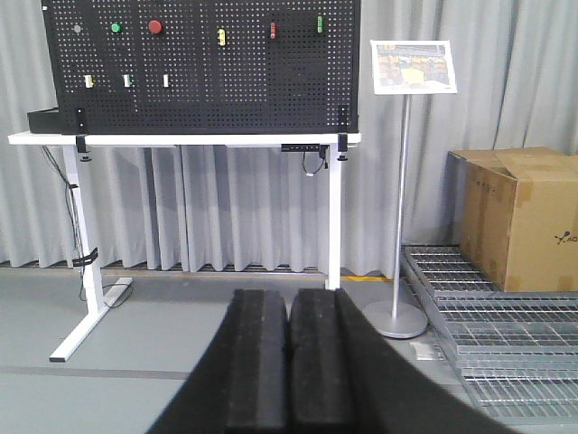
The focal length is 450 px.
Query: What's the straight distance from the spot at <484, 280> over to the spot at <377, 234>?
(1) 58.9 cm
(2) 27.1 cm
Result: 1
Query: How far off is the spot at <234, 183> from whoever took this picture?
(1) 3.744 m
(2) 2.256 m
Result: 2
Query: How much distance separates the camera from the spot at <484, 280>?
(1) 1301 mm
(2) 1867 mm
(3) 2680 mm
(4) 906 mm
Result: 2
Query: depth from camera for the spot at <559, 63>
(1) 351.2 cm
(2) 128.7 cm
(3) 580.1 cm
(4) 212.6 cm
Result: 4
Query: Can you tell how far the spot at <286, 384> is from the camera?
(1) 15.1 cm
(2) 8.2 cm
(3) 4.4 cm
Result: 2
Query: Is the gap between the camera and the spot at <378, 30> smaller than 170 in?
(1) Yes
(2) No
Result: 1
